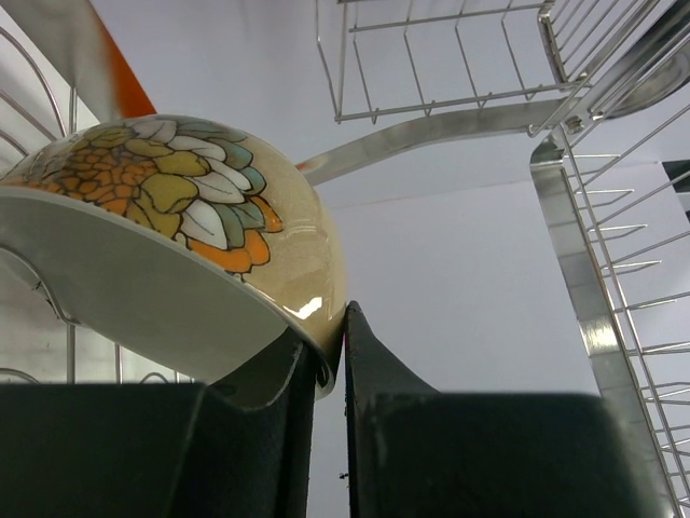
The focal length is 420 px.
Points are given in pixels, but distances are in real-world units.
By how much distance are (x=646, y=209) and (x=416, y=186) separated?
479 mm

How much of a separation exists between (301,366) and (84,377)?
20.9 cm

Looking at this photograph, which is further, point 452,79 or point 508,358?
point 508,358

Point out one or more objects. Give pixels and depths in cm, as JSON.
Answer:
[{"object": "beige bowl", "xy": [206, 206], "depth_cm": 10.0}]

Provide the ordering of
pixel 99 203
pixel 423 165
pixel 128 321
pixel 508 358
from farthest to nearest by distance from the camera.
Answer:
pixel 508 358 → pixel 423 165 → pixel 128 321 → pixel 99 203

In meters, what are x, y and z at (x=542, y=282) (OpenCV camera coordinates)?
(0.355, 0.037, 0.778)

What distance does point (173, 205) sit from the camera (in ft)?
0.32

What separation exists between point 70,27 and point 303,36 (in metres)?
0.20

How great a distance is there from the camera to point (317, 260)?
0.12m

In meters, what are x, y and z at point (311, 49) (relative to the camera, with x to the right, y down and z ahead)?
(-0.034, -0.176, 0.345)

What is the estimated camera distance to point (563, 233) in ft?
1.13

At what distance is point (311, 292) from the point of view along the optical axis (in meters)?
0.11

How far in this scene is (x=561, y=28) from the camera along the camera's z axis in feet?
1.06

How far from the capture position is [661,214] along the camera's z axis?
82.6 cm

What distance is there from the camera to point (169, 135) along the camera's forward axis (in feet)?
0.37

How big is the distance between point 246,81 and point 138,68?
87 millimetres

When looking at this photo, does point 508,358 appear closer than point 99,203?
No

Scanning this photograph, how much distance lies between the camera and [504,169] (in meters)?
0.74
